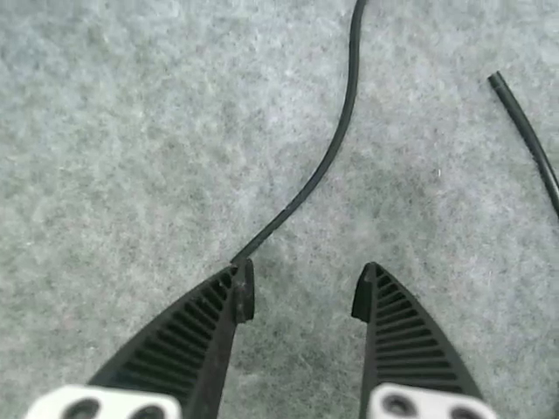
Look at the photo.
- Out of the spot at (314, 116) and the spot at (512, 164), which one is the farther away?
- The spot at (512, 164)
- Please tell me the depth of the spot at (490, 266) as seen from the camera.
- Around 17.4 cm
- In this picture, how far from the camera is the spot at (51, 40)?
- Around 13.2 cm
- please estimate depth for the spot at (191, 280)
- Around 13.8 cm
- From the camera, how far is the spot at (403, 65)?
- Around 17.2 cm
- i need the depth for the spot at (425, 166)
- Around 16.9 cm
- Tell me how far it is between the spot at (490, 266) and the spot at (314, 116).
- Around 10.2 cm
